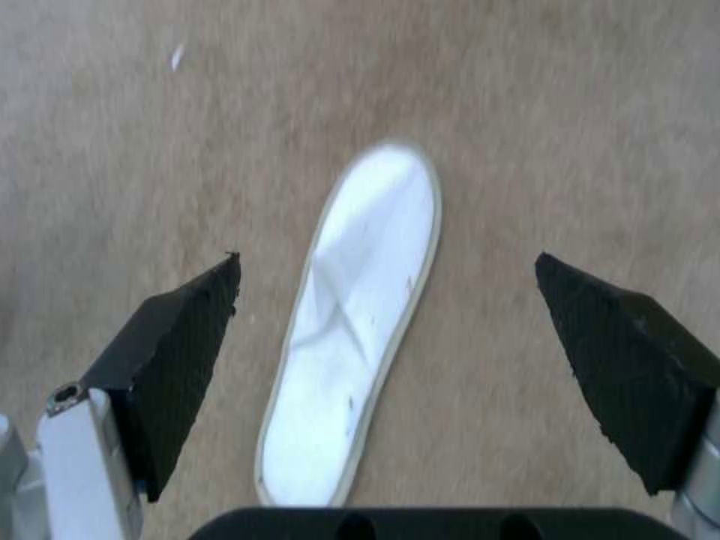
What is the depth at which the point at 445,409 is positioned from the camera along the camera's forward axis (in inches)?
11.41

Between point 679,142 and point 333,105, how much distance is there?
32.5 centimetres

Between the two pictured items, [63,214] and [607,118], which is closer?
[607,118]

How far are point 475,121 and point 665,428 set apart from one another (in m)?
0.317

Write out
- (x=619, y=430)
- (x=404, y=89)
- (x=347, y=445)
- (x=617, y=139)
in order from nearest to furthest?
(x=619, y=430) < (x=347, y=445) < (x=617, y=139) < (x=404, y=89)

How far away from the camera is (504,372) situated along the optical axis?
11.38 inches

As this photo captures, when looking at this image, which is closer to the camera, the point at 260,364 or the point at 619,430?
the point at 619,430

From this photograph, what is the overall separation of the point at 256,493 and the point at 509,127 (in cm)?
34.0

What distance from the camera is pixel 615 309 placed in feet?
0.290

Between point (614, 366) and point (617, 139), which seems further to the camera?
point (617, 139)

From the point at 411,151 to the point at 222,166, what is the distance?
0.697ft

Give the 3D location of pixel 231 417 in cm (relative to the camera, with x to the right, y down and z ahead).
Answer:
(-11.6, 9.9, 32.0)

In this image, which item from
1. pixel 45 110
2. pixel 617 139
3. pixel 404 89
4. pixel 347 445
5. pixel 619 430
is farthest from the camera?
pixel 45 110

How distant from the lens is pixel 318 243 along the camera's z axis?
32.9 centimetres

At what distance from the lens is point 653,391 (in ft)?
0.254

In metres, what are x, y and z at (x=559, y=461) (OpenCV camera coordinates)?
(0.148, 0.107, 0.265)

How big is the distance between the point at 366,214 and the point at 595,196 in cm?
20.2

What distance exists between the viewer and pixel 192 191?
39.8 centimetres

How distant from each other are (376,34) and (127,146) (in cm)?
31.9

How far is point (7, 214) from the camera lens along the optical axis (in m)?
0.444

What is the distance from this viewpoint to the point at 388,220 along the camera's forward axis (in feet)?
1.027

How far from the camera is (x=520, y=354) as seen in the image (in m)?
0.290

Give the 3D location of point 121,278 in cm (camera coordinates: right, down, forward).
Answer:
(-25.9, 0.7, 38.4)
